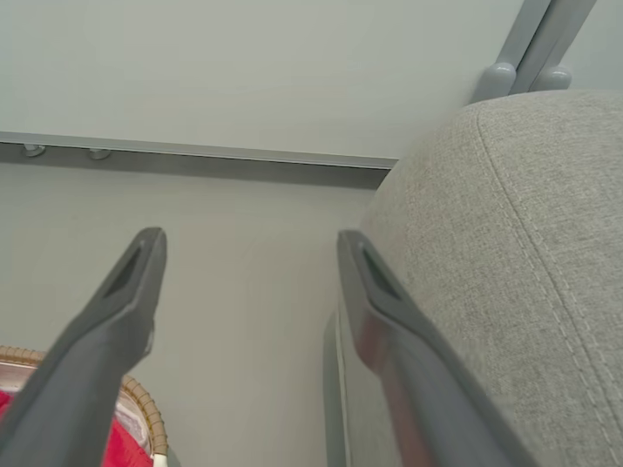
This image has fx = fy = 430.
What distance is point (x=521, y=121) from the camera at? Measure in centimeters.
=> About 27.3 centimeters.
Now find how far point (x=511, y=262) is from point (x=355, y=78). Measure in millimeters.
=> About 392 millimeters.
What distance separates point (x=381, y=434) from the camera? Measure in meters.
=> About 0.265 meters.
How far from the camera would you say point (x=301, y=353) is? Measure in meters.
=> About 0.505 meters.
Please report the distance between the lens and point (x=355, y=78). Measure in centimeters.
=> About 54.6 centimeters.
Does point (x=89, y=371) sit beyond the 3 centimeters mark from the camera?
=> Yes.
